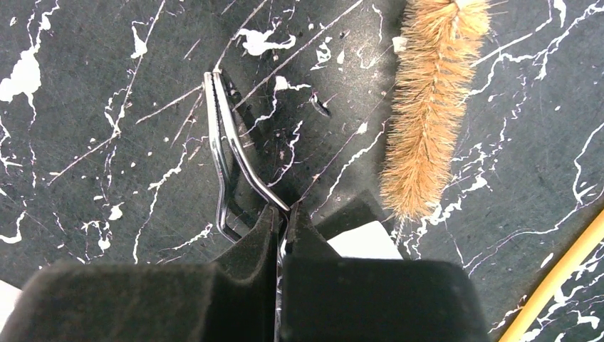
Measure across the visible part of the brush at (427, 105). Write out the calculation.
Physical span ≈ 2.5 cm
Edge pixels: (393, 99), (463, 113)
Span in the image = √((463 - 393)² + (113 - 99)²) = 71 px
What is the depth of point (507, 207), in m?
0.152
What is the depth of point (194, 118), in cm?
13.3
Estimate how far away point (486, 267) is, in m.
0.168
